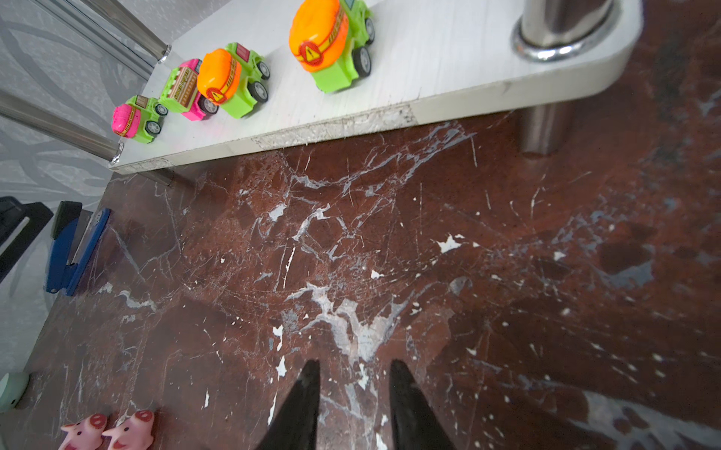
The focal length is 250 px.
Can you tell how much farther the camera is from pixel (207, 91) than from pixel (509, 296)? 0.032 meters.
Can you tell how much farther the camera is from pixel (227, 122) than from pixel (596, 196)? 0.079 meters.
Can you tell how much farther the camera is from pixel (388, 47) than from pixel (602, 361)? 0.030 meters.
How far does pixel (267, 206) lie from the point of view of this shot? 0.250 meters.
